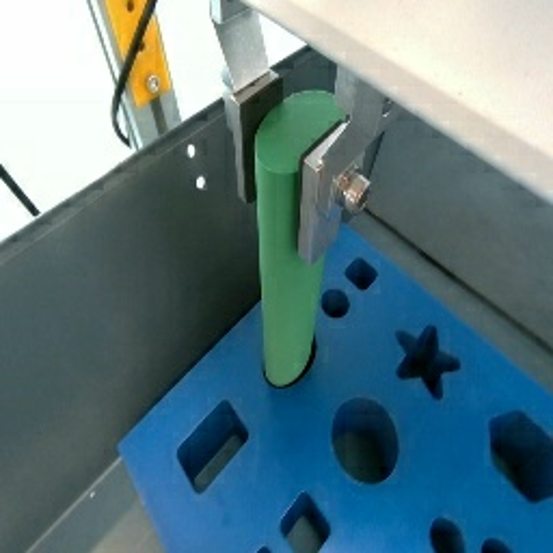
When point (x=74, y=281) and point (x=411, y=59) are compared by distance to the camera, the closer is point (x=411, y=59).
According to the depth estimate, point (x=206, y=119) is 0.246 metres from the camera.
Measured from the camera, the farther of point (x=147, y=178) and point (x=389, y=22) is point (x=147, y=178).
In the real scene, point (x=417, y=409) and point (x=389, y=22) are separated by 0.202 metres, point to point.
